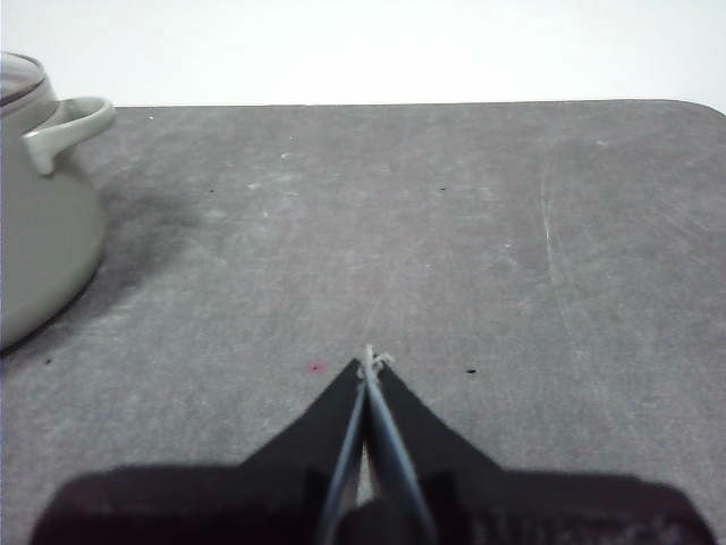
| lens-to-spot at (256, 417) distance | 266 mm |
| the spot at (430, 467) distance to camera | 79 mm |
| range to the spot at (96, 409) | 272 mm |
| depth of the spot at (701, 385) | 277 mm |
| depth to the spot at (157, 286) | 364 mm |
